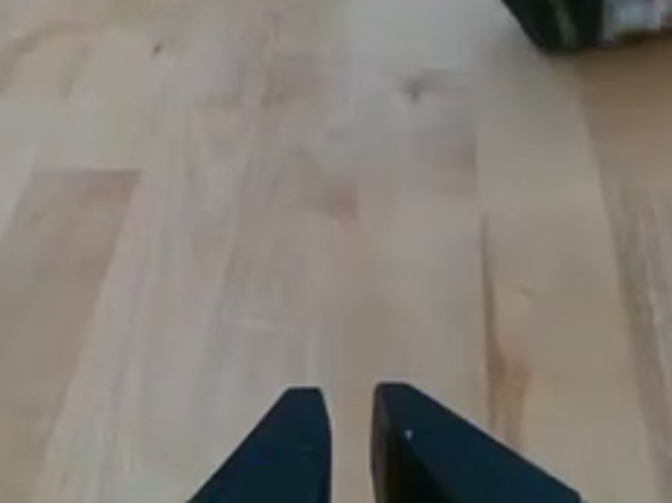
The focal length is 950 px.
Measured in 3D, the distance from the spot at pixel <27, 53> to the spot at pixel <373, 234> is 0.22 meters.
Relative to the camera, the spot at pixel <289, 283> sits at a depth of 0.35 meters.
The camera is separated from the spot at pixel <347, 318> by 0.34 meters.
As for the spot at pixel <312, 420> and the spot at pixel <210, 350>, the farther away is the spot at pixel <210, 350>.
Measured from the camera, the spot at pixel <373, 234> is 0.36 meters away.
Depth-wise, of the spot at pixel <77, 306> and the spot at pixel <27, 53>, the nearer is the spot at pixel <77, 306>.
